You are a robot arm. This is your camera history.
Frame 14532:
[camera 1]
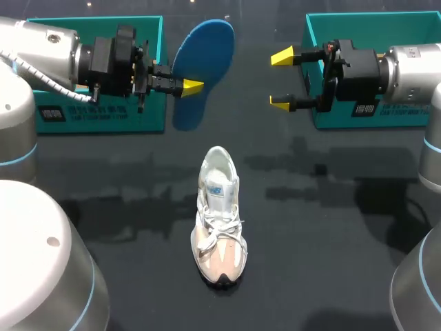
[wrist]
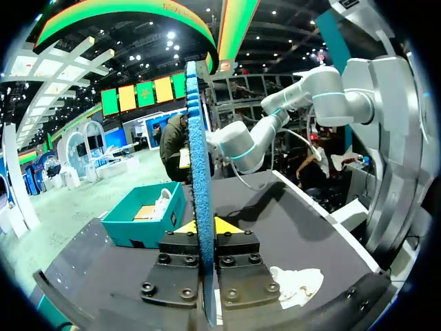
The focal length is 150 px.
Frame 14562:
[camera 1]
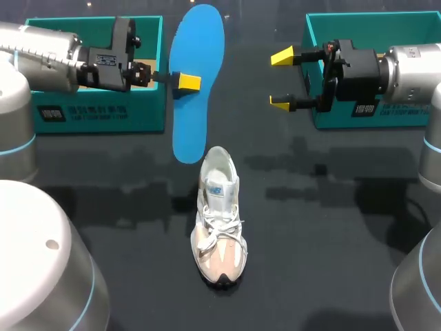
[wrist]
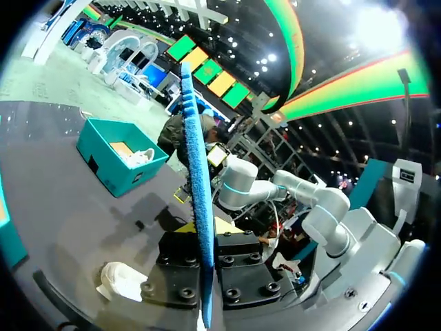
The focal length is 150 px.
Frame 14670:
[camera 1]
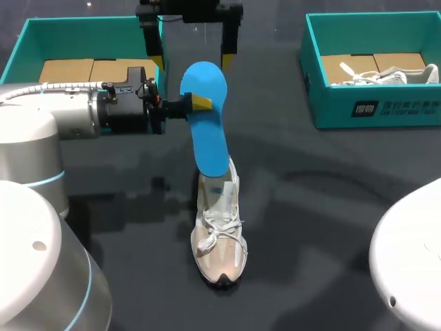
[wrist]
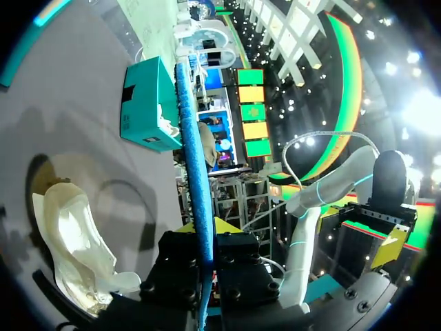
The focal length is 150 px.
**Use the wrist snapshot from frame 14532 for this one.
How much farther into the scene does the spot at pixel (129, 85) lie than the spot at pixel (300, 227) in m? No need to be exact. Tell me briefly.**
The spot at pixel (129, 85) sits 5.3 meters further back.

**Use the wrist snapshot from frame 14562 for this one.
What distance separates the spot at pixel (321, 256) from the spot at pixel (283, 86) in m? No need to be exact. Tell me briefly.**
It comes to 6.1 meters.

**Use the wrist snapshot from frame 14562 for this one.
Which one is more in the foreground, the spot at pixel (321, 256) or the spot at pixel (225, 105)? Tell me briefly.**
It's the spot at pixel (321, 256).

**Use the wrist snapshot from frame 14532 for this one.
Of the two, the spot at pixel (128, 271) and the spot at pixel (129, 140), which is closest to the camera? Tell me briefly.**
The spot at pixel (128, 271) is closer.

